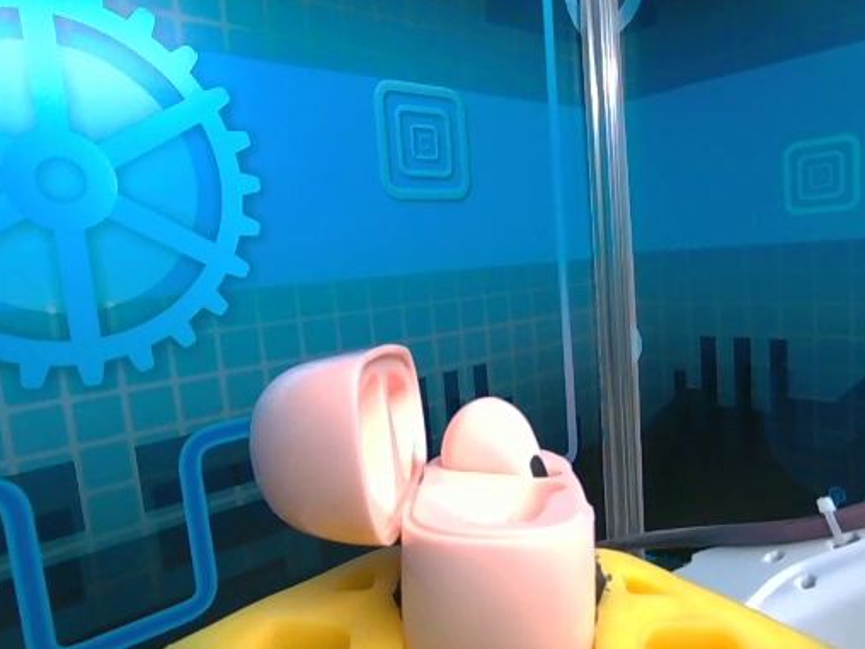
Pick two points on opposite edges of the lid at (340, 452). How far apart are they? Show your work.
Real span ≈ 2.0 cm
Opposite edges: (325, 360), (355, 543)
Apparent span = √((355 - 325)² + (543 - 360)²) = 185 px
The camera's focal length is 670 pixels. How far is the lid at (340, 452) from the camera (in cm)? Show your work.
Distance = focal length × real span / apparent span = 670 × 2.0 / 185 = 7.2 cm
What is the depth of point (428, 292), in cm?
68.9
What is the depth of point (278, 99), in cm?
57.0
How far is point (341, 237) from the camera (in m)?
0.618
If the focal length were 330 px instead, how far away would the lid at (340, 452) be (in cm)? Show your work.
Distance = focal length × real span / apparent span = 330 × 2.0 / 185 = 3.6 cm
